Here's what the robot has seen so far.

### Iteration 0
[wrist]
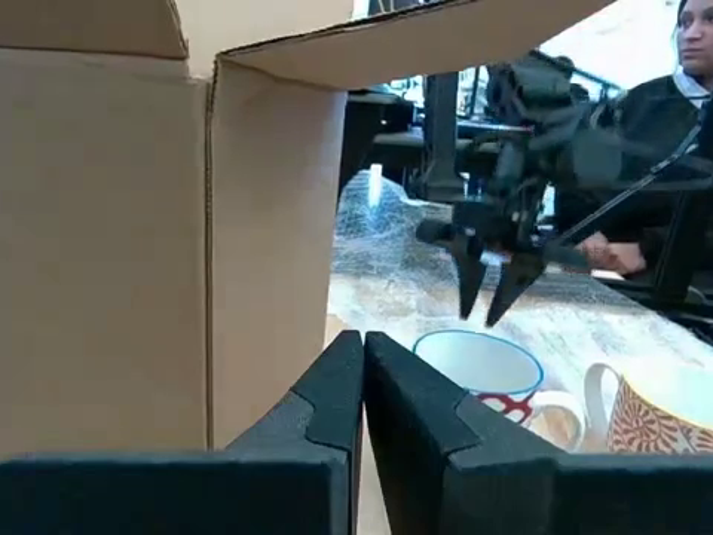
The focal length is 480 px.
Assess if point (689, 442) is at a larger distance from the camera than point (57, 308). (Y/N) Y
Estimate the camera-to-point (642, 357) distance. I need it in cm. 58.6 centimeters
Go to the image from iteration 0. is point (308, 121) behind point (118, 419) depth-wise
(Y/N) Y

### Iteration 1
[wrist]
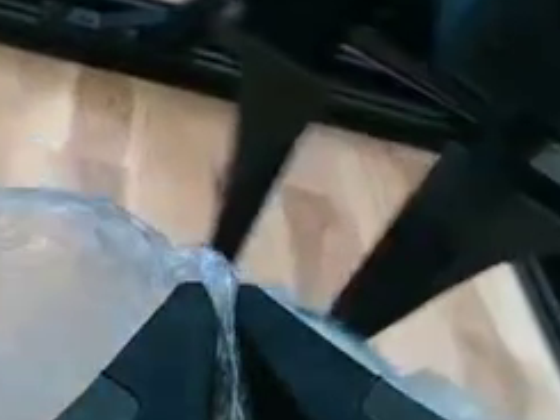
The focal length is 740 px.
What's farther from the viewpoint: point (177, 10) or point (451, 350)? Point (177, 10)
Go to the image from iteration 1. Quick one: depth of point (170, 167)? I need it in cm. 40.9 centimeters
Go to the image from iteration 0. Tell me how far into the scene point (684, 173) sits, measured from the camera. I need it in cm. 67.2 centimeters
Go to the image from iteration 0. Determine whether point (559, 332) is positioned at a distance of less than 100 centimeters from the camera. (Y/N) Y
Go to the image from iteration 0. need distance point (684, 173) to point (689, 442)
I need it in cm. 51.3 centimeters
